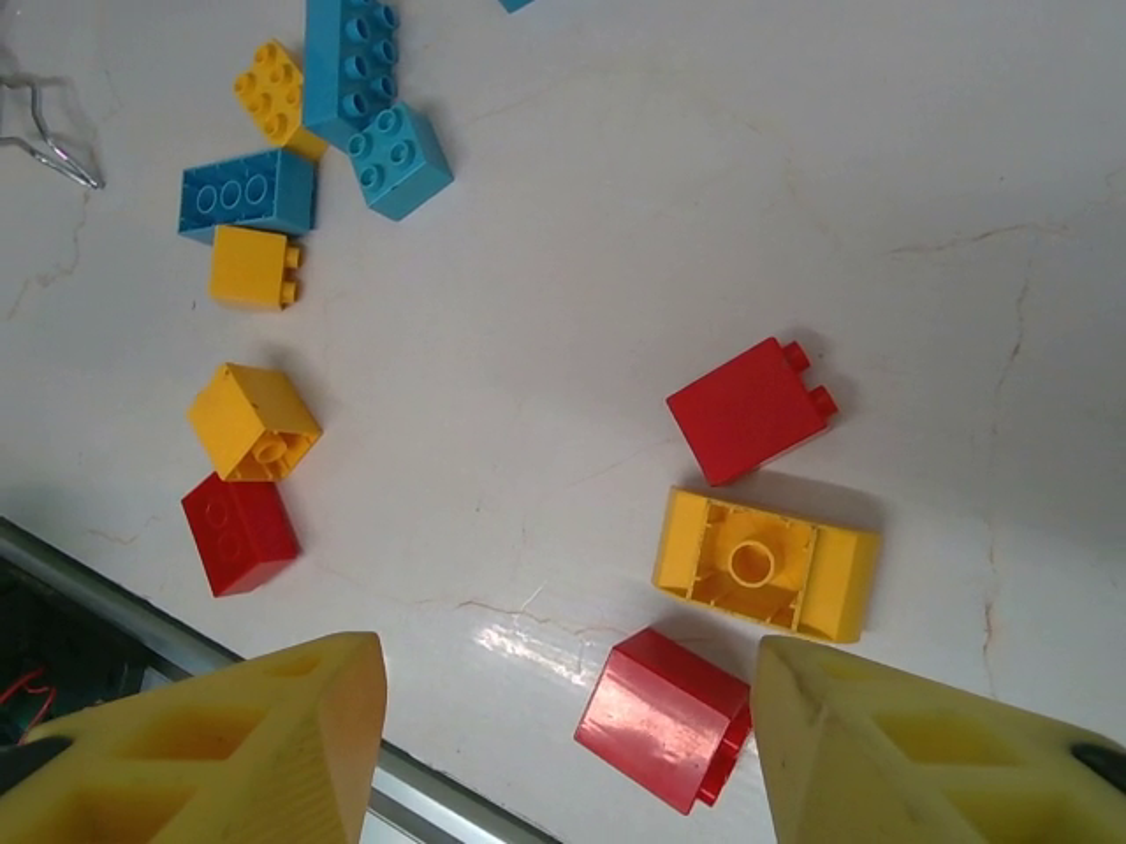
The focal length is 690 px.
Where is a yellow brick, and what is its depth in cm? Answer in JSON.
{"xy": [268, 88], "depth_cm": 30.3}
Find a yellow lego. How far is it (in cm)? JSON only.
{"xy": [787, 572], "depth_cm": 19.6}
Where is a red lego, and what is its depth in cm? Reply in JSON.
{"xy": [665, 716], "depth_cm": 19.3}
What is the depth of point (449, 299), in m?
0.28
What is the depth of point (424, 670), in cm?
26.7
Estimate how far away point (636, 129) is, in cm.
24.7
